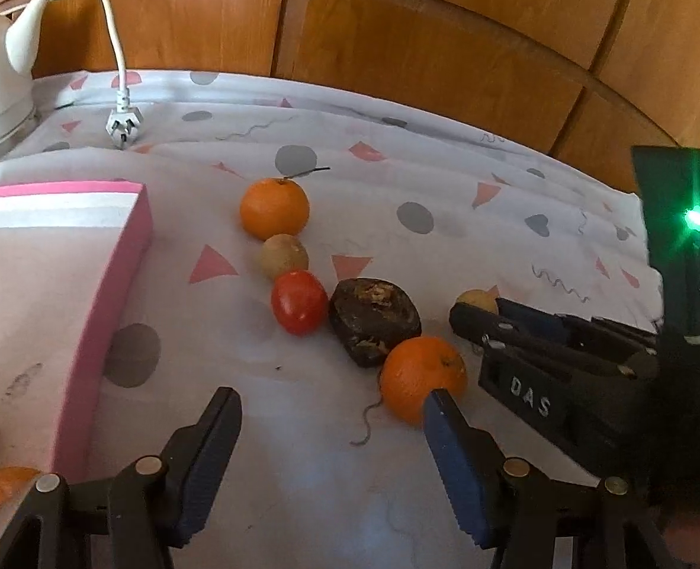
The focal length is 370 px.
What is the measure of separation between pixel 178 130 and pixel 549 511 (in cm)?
34.8

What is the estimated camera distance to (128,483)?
0.195ft

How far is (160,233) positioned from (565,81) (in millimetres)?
486

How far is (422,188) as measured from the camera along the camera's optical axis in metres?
0.28

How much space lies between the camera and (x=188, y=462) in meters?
0.07

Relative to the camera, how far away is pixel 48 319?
13.0 cm

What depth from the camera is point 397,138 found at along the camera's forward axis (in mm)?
341

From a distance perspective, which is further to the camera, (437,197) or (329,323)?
(437,197)

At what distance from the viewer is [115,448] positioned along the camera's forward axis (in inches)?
4.22

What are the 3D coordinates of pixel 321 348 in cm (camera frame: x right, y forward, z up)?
(-1.3, 16.9, -3.0)

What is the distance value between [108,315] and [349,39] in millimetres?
356

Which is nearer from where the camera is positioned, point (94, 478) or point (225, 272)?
point (94, 478)

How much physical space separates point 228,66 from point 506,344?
38.5 cm

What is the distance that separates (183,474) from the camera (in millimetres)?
67

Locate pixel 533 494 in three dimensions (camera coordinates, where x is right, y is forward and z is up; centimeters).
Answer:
(4.0, 6.1, -4.4)

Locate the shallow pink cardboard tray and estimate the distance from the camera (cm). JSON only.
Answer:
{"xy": [130, 240], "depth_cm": 15.3}

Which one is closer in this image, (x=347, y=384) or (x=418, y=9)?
(x=347, y=384)

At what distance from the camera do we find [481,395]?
0.576 feet
